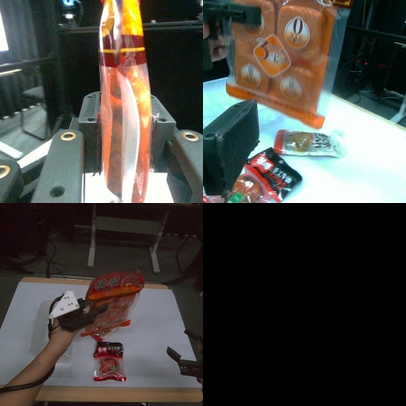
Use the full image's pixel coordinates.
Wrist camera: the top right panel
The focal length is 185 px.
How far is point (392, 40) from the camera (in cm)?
113.6
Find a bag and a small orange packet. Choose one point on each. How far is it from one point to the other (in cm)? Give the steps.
Bag: pixel (283, 63), depth ≈ 25.4 cm
Small orange packet: pixel (309, 143), depth ≈ 42.0 cm
Difference across the image ≈ 15.1 cm
Depth difference = 42.0 − 25.4 = 16.6 cm
Total distance = √(difference across the image² + depth difference²) = √(15.1² + 16.6²) = 22.4 cm
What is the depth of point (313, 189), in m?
0.337
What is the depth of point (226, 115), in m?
0.078
